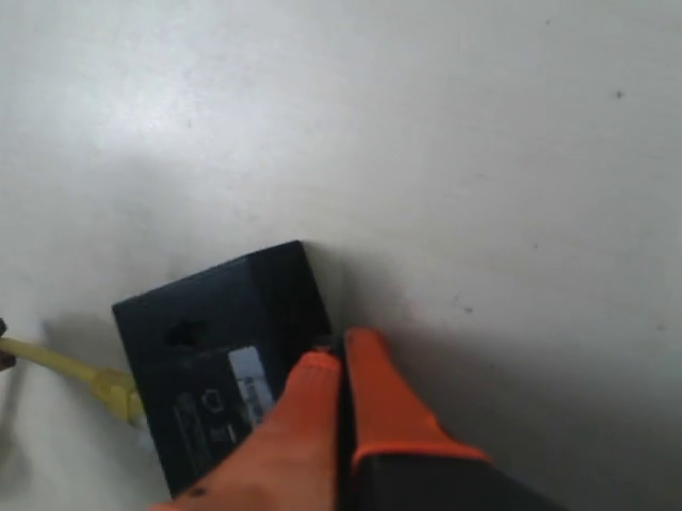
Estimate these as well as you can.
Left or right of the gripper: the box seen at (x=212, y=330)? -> left
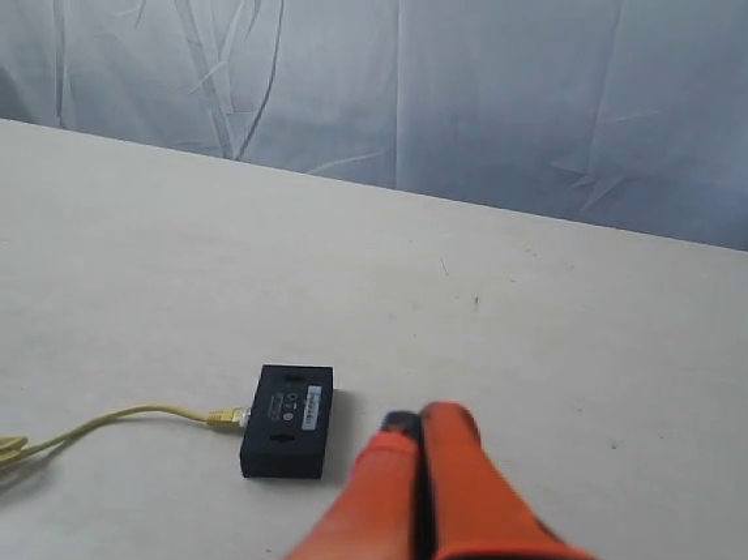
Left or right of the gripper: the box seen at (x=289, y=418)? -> left
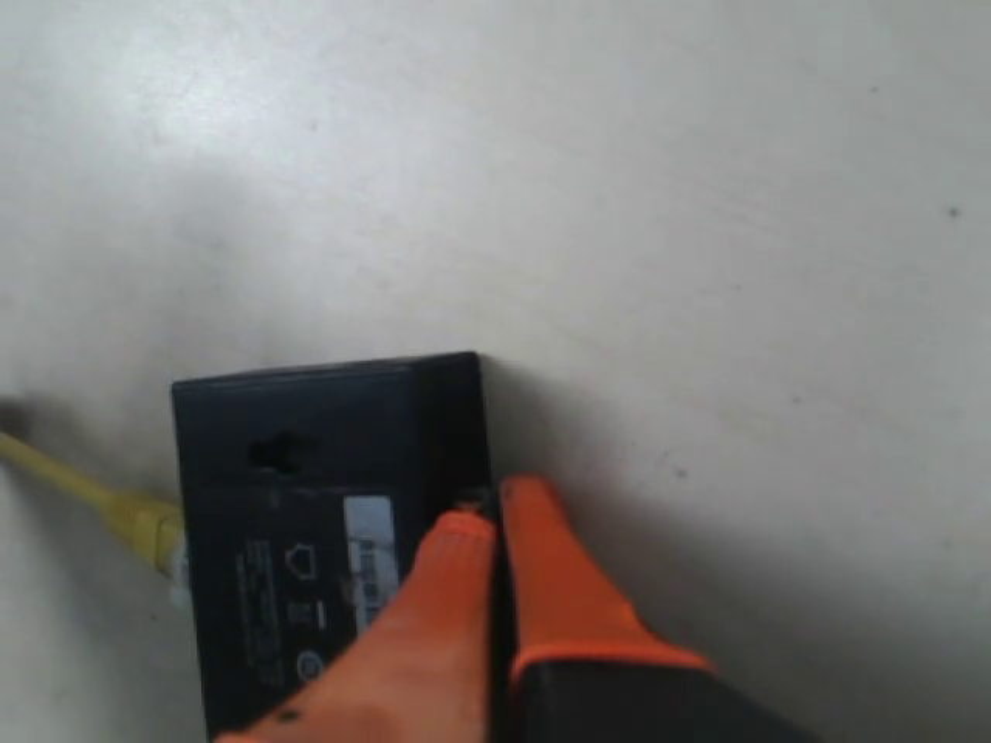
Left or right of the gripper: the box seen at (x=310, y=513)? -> left
